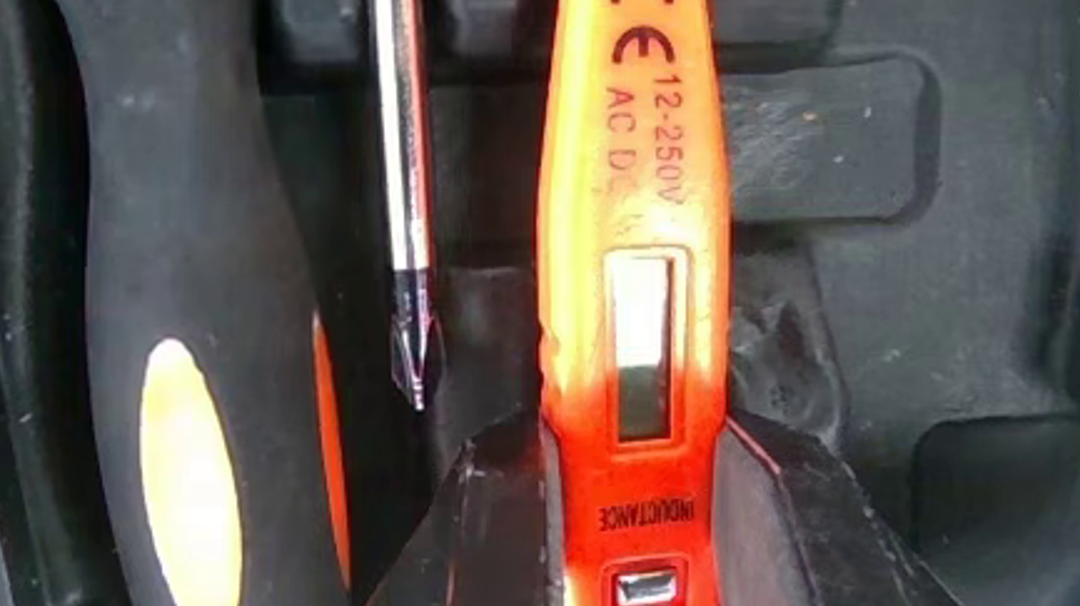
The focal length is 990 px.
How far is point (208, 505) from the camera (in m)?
0.09
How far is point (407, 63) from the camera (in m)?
0.09
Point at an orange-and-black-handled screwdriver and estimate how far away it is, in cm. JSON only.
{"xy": [205, 435], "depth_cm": 9.3}
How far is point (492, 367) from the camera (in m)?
0.10
